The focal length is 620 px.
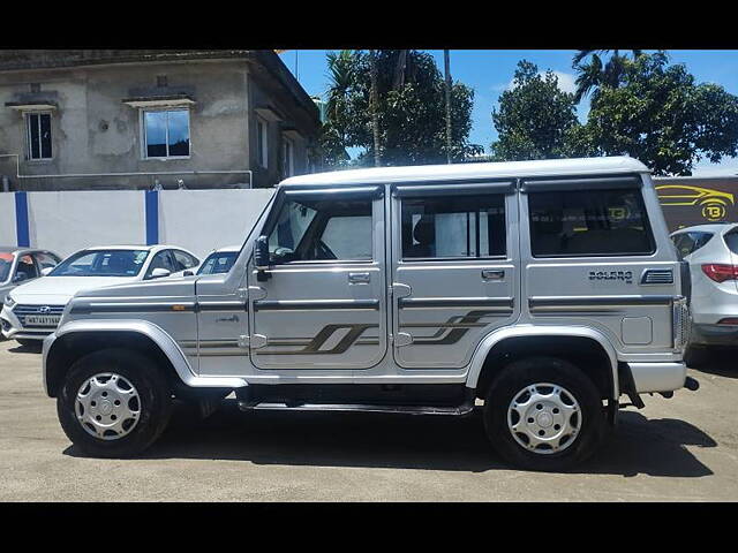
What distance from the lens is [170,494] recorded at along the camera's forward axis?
161 inches

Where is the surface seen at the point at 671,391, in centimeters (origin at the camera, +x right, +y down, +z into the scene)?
(213, 81, 436)

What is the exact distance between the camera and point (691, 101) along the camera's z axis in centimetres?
2086

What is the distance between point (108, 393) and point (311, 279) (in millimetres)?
1777

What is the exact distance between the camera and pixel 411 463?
468 centimetres

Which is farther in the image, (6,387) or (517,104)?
(517,104)

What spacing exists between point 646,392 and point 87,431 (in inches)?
162

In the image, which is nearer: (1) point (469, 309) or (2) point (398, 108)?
(1) point (469, 309)

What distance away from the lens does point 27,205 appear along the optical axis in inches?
632

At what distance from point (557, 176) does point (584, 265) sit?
2.15 ft

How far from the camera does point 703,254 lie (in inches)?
275

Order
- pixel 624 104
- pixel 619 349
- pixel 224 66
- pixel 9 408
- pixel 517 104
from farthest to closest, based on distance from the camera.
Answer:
pixel 517 104 → pixel 624 104 → pixel 224 66 → pixel 9 408 → pixel 619 349

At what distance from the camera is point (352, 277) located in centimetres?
454

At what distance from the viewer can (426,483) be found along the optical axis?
428cm

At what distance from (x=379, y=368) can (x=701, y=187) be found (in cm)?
1150

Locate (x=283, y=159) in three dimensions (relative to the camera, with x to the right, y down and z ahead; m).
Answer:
(-3.05, -4.16, 22.06)

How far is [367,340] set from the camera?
454 centimetres

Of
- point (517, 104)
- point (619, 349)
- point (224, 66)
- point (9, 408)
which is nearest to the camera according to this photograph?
point (619, 349)

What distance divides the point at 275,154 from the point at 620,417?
54.9 ft

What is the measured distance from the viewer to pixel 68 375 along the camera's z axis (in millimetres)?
4758

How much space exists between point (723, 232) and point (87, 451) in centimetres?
680

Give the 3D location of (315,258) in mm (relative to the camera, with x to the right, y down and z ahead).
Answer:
(-402, -134, 4648)

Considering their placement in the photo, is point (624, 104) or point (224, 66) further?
point (624, 104)
